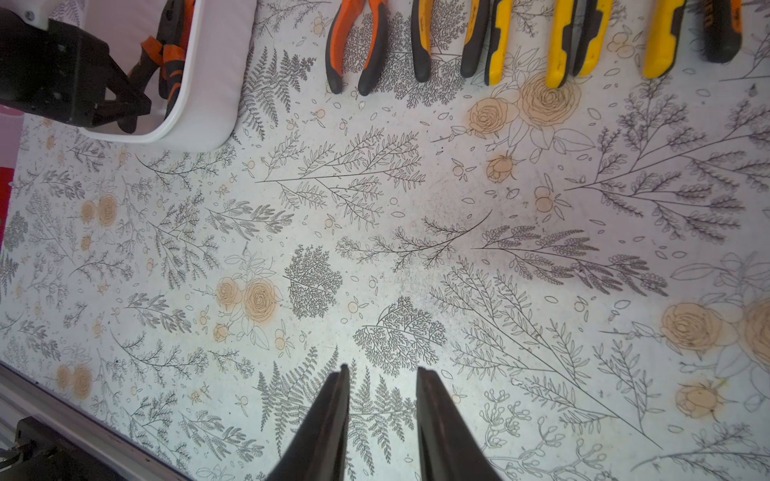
does the gripper need to shift right to line up with the orange-and-black pliers at column 343, row 22
Reply YES or NO.

NO

Fingertips to the white storage box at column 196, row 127: how far (cm)? Use a full sentence.

The white storage box lies roughly 26.8 centimetres from the fingertips.

In image space from the wrist cam, does the gripper go up or down toward the orange-and-black pliers at column 343, row 22? Use a full sentence.

In the wrist camera image, pointing straight at the orange-and-black pliers at column 343, row 22 requires the gripper to move up.

